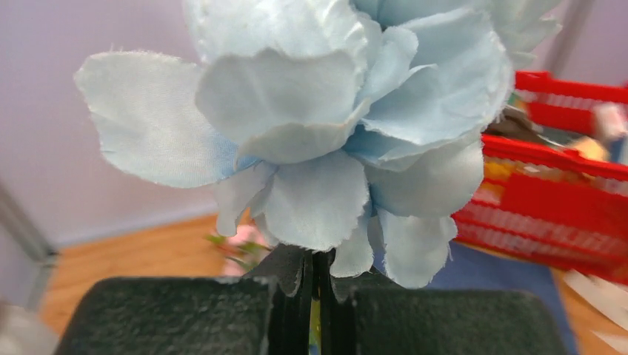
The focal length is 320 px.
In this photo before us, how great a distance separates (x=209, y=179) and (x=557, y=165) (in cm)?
49.2

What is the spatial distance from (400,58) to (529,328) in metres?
0.054

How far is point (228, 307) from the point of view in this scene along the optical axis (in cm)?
3.2

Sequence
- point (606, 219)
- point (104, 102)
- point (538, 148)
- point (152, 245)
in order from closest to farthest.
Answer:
point (104, 102), point (538, 148), point (606, 219), point (152, 245)

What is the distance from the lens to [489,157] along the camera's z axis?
487mm

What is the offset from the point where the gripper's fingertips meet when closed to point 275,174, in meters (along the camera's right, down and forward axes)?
(-0.008, -0.019, -0.077)

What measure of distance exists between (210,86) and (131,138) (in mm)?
21

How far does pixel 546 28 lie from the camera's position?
0.080 m

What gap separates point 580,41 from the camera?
71.8 cm

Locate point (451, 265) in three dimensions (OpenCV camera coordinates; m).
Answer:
(0.225, 0.146, 0.543)

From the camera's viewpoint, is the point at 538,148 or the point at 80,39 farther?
the point at 80,39

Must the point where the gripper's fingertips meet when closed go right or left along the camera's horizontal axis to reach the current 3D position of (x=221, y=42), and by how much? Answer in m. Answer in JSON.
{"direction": "left", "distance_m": 0.018}

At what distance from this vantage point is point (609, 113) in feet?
1.768

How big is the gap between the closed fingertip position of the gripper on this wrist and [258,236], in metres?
0.420

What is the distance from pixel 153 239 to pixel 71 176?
17.8cm

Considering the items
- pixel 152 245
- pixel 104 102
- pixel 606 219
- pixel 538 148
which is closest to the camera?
pixel 104 102

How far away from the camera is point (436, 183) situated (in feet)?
0.235

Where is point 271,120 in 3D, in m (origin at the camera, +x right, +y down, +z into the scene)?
(-0.009, -0.012, 0.062)

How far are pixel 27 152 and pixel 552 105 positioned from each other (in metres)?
0.957

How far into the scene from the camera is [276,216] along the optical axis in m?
0.071

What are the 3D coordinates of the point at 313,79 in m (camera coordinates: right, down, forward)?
(-0.001, -0.019, 0.061)

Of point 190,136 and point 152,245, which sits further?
point 152,245

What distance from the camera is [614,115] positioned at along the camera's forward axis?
1.752 feet

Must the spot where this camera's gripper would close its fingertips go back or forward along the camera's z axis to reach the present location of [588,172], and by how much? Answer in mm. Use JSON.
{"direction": "forward", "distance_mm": 263}

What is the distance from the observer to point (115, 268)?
0.563 metres
